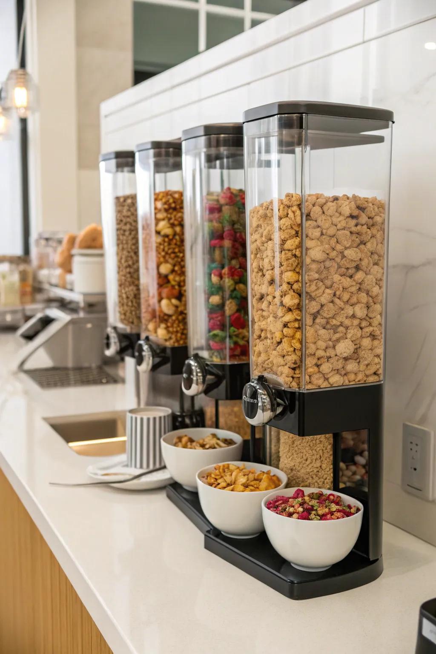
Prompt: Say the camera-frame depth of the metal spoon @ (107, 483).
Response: Approx. 1.49 meters

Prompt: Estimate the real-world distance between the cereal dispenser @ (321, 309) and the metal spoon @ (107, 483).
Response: Approx. 0.49 meters

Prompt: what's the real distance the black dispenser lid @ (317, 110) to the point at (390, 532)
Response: Approx. 0.54 meters

